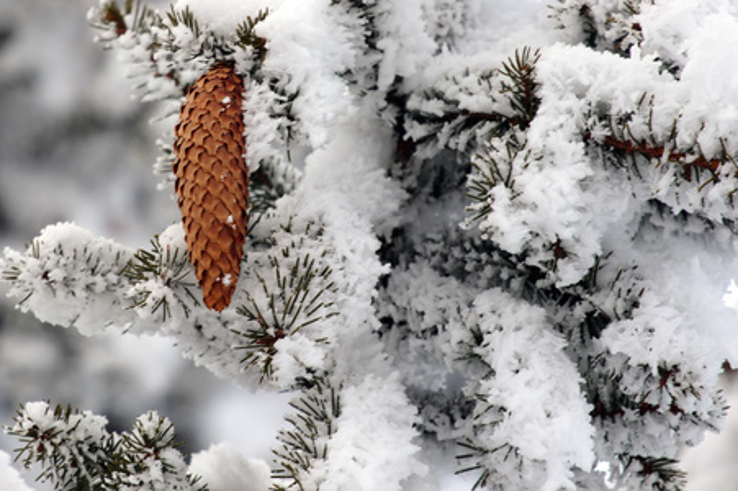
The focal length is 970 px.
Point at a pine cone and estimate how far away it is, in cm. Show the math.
Location: (213, 180)
Edges: (213, 66), (216, 308)
Size in pixels = sqrt((216 - 213)**2 + (308 - 66)**2) = 242 px
Physical size ~ 12.3 cm
Depth = focal length * physical size / size in pixels = 970 * 12.3 / 242 = 49.3 cm
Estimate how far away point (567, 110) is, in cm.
50.3
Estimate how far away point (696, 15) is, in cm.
51.8
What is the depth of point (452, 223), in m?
0.631
